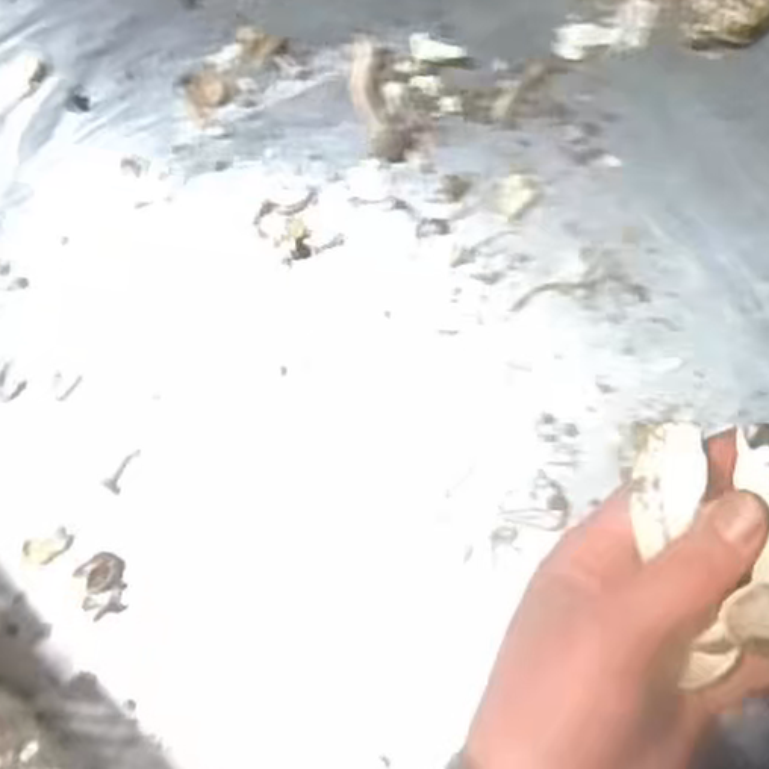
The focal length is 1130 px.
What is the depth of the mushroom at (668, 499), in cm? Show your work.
Opposite edges: (660, 424), (653, 558)
Actual size ≈ 4.2 cm
Size in pixels = sqrt((660 - 653)^2 + (558 - 424)^2) = 134 px
Depth = focal length * actual size / size in pixels = 1130 * 4.2 / 134 = 35.4 cm
